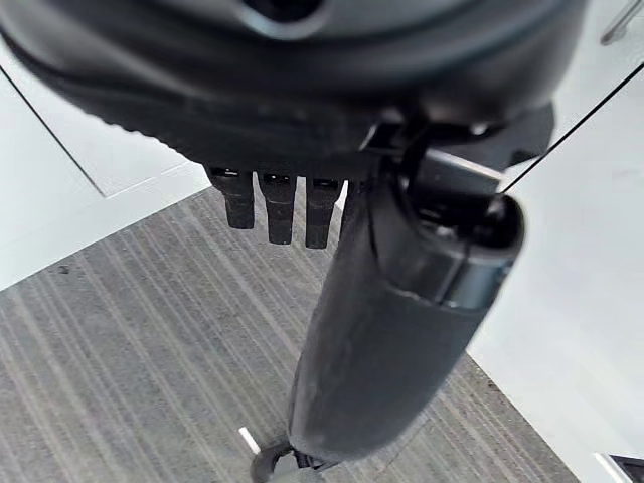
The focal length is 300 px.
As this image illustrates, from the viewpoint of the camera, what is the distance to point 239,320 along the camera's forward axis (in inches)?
23.59

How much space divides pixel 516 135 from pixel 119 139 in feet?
1.894

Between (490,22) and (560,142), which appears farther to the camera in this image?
(560,142)

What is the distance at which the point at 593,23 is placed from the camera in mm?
222

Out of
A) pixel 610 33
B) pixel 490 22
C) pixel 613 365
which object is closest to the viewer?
pixel 490 22

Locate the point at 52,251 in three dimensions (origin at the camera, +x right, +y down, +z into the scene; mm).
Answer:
(-526, -8, 570)

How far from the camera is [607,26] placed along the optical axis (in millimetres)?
218

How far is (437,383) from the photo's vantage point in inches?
2.45

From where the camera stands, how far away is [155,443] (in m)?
0.514

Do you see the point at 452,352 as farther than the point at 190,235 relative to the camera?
No

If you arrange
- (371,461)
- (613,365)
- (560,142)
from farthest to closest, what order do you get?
(371,461)
(613,365)
(560,142)

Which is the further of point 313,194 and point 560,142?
point 560,142

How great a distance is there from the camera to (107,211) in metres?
0.578

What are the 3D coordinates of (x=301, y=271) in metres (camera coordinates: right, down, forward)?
(-0.072, 0.035, 0.653)

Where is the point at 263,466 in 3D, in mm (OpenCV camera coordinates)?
(-122, 359, 523)

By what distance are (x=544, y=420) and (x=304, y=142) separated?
74.7 centimetres

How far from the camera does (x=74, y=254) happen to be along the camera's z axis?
1.971 ft

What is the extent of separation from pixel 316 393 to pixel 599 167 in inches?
13.82

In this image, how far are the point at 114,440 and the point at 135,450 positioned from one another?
0.039 m

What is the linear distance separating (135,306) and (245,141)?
64.8cm

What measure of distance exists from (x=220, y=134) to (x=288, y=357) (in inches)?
22.77

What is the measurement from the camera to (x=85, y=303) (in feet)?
1.877

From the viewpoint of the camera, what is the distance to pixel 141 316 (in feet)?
1.900
